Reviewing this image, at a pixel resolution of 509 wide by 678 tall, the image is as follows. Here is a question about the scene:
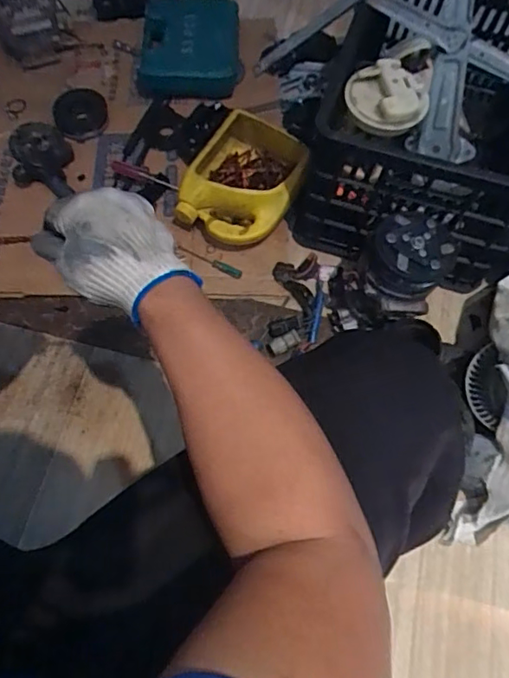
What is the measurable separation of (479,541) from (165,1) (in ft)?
3.53

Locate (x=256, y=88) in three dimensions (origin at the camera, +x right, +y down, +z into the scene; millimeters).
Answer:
(4, -513, 1076)

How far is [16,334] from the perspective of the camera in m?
0.86

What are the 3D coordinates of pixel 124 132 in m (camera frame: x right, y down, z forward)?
(-0.250, -0.396, 0.993)

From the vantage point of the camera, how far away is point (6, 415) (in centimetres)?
81.3

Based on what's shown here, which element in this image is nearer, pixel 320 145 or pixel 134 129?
pixel 320 145

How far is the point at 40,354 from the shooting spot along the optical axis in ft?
2.76

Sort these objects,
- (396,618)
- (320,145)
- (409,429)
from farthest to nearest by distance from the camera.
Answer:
(320,145), (396,618), (409,429)

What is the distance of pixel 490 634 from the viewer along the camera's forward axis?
763 mm

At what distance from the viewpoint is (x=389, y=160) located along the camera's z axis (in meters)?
0.73

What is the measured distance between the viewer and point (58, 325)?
0.87 meters

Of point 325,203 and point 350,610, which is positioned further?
point 325,203

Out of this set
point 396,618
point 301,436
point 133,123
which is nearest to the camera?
point 301,436

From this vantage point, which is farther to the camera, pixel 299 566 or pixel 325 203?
pixel 325 203

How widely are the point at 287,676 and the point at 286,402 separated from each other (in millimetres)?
162

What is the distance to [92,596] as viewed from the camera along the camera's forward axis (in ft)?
1.33

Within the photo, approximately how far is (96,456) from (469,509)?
0.55m

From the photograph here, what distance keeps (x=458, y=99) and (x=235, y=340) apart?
2.243ft

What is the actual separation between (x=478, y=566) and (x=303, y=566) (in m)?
0.61

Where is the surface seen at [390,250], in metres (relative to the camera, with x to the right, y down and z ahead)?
(0.184, -0.122, 0.741)

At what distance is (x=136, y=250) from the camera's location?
0.38 metres

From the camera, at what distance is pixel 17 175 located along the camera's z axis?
906 mm

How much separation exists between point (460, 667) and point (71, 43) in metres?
1.20
